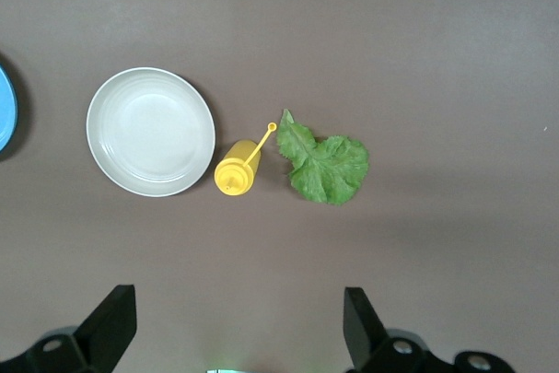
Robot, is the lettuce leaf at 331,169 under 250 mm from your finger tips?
No.
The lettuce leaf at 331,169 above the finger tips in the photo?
Yes.
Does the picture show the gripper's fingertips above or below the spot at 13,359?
Above.
